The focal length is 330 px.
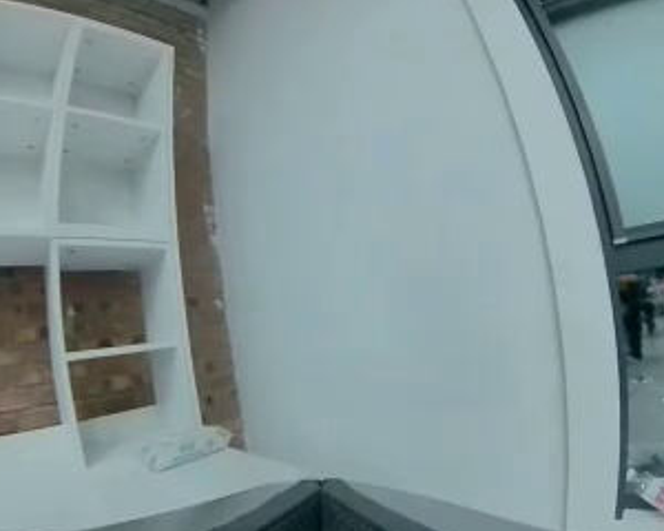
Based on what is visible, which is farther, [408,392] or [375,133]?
[375,133]

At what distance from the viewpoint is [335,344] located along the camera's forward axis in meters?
0.831

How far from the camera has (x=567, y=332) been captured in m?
0.499

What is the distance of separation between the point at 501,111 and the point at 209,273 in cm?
99.9

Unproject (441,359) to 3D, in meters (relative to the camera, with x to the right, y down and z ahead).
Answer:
(0.228, 0.192, 0.653)

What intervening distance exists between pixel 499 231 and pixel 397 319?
28.4 cm

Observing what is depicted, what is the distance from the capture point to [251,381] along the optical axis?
1.045 m

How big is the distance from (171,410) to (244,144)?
861 millimetres

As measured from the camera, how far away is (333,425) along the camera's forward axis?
82.2 cm

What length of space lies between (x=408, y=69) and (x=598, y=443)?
86.3cm

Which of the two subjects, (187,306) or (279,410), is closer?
(279,410)

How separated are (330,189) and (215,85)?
0.812 meters

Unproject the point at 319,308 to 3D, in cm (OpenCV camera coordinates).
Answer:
(-3.2, 11.3, 86.8)

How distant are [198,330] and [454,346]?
2.728 feet

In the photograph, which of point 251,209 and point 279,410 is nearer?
point 279,410

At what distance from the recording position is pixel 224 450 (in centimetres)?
62.9

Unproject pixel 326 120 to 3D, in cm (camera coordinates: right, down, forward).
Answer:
(-1.5, -39.1, 88.2)

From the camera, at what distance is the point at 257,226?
104.2cm

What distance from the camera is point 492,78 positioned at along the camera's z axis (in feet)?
2.018

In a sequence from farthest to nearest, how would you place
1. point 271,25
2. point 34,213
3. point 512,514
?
point 271,25 → point 34,213 → point 512,514

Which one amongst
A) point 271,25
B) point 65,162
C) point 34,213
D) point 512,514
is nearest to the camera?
point 512,514

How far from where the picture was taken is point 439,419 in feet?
2.112

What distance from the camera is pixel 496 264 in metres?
0.599
